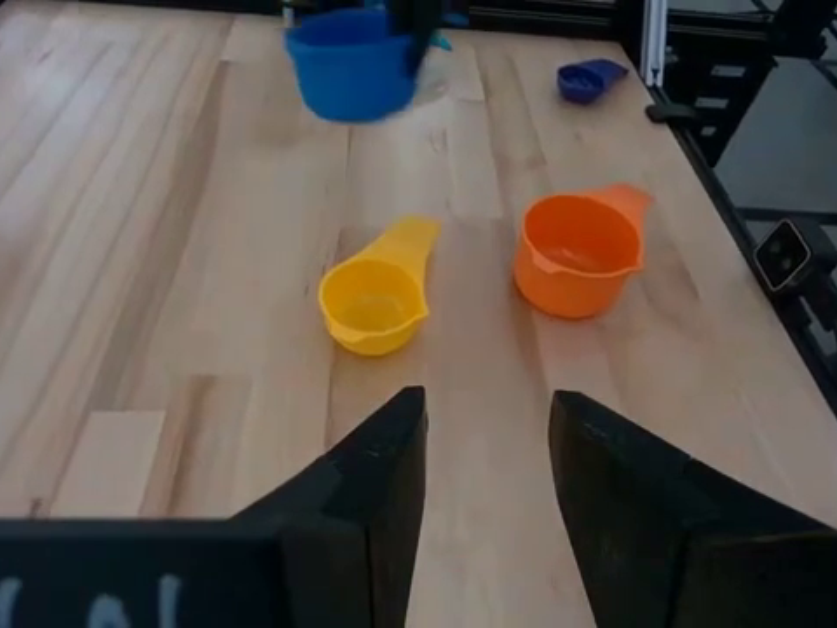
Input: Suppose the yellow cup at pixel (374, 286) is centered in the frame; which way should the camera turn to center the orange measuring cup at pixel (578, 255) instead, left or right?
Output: right
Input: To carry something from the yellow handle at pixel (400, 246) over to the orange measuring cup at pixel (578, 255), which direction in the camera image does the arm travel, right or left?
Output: right
